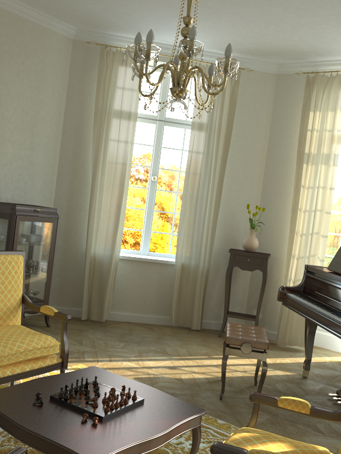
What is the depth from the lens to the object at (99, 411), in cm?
283.2
